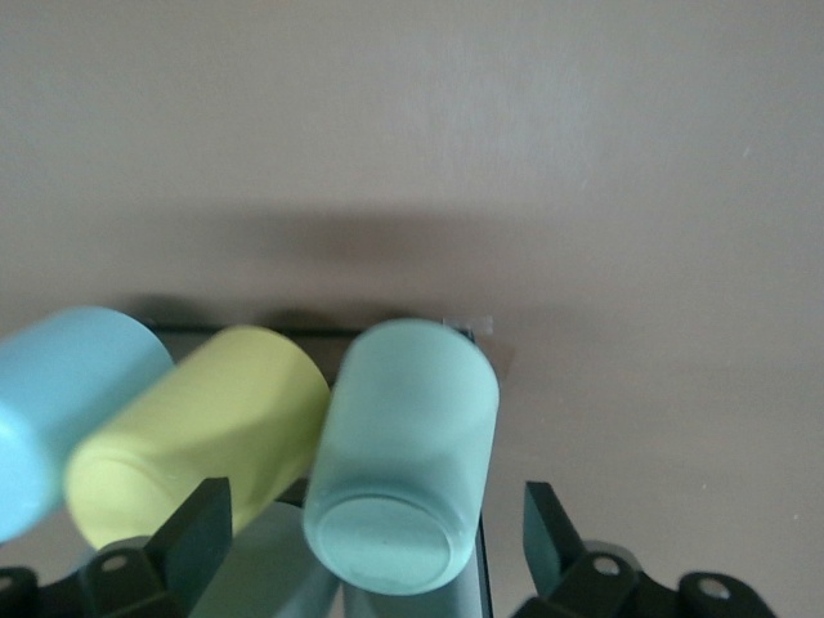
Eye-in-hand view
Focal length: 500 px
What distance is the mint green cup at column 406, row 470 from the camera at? About 16.1 centimetres.
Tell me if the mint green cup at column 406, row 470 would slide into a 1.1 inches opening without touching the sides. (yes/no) No.
